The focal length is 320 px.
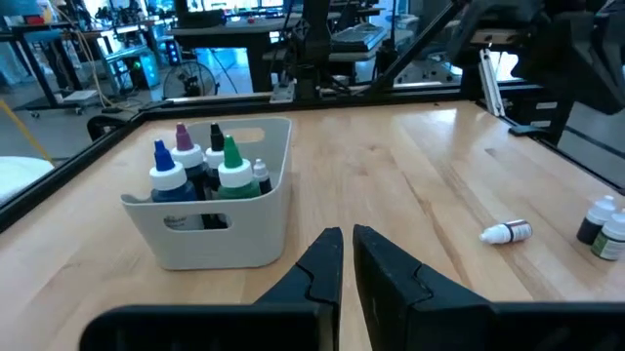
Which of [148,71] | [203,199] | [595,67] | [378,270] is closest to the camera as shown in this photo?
[378,270]

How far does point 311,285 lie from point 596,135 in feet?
10.556

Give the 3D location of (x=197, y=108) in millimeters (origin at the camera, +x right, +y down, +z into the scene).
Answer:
(-265, -159, 713)

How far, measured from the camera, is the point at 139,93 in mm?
3723

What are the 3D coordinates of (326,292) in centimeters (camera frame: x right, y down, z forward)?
(0.2, 2.3, 6.2)

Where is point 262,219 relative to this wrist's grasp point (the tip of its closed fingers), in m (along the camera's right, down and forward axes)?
(-0.054, 0.015, 0.155)

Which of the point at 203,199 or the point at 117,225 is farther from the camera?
the point at 117,225

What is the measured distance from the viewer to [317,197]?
1.297ft

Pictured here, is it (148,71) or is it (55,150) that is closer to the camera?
(55,150)

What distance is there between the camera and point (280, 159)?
16.96 inches

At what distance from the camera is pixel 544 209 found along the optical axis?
0.346 m

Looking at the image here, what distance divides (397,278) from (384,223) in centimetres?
28.1

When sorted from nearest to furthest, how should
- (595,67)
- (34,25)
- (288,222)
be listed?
(595,67), (288,222), (34,25)

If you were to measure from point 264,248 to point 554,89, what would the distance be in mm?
279

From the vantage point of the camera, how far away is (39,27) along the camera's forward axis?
10.601 feet

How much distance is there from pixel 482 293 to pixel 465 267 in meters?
0.030

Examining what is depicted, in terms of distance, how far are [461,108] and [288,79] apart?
0.409m

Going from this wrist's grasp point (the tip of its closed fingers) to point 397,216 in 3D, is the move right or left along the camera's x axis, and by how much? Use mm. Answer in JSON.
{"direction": "right", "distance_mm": 82}

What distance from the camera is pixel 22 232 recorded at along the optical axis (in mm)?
367

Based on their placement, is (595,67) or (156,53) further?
(156,53)

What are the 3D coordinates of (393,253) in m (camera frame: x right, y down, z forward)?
(0.020, 0.019, 0.082)

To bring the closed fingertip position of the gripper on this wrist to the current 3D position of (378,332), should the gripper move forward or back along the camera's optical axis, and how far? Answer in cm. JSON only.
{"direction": "back", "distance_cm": 3.0}

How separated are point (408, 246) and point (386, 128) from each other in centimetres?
31.9

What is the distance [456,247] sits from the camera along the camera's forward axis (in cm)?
30.3

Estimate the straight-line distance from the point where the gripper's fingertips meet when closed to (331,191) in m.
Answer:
0.296

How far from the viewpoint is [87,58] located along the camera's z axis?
3467 mm

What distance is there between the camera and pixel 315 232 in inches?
13.24
